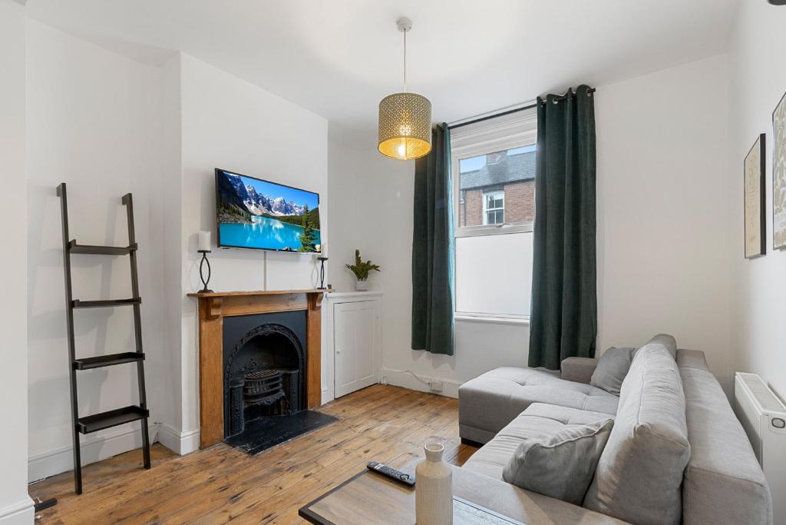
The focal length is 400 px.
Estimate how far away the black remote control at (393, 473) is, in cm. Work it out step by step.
Edge pixels: (367, 463), (415, 482)
Actual span parallel to the image plane ≈ 17.2 cm
Span in the image = √((415 - 367)² + (482 - 463)²) = 52 px
Distance = focal length · actual span / span in the image = 400 · 17.2 / 52 = 132.3 cm
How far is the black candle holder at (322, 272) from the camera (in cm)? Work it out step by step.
Edge pixels: (323, 256), (322, 289)
Actual span parallel to the image plane ≈ 31.5 cm
Span in the image = √((323 - 322)² + (289 - 256)²) = 33 px
Distance = focal length · actual span / span in the image = 400 · 31.5 / 33 = 381.8 cm
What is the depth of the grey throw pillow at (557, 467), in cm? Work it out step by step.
Edge pixels: (611, 418), (577, 505)
Actual span parallel to the image plane ≈ 28.7 cm
Span in the image = √((611 - 577)² + (505 - 418)²) = 93 px
Distance = focal length · actual span / span in the image = 400 · 28.7 / 93 = 123.4 cm
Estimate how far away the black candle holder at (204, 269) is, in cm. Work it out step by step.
Edge pixels: (205, 250), (205, 293)
Actual span parallel to the image plane ≈ 30.5 cm
Span in the image = 293 - 250 = 43 px
Distance = focal length · actual span / span in the image = 400 · 30.5 / 43 = 283.7 cm
